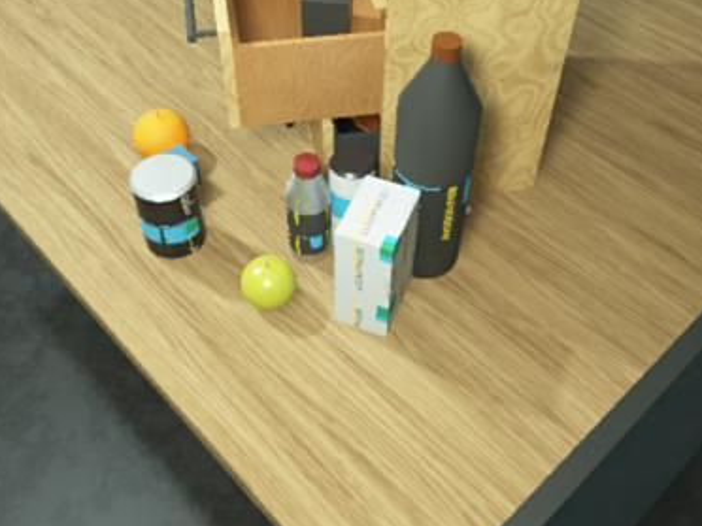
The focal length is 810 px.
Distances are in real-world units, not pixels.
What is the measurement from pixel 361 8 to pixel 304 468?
59.8 centimetres

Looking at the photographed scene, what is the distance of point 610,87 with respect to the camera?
47.35 inches

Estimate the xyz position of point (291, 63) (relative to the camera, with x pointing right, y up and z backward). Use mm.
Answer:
(-64, 214, -856)

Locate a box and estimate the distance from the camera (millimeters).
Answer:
(374,255), 813 millimeters

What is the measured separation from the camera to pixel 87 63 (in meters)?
1.222

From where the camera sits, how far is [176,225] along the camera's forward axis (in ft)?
3.062

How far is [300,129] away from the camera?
113.3 cm

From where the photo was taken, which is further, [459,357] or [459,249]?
[459,249]

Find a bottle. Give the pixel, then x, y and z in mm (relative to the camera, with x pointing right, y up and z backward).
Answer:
(438, 151), at (88, 112, -806)

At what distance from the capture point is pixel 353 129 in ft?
3.675

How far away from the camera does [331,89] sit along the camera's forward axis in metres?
0.893

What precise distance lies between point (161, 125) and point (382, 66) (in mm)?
321

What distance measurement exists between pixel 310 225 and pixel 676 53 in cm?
72.1

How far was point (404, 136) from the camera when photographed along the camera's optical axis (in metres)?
0.815

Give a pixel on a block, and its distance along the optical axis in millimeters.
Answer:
(327, 2), 959 millimeters

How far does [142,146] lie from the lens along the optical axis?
1.046m

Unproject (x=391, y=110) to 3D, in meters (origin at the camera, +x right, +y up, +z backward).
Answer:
(0.046, 0.175, -0.916)

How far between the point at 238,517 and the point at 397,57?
1125 millimetres

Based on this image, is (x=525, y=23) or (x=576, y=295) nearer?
(x=525, y=23)

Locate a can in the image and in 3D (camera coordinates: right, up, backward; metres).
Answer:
(168, 206), at (-0.202, 0.064, -0.907)
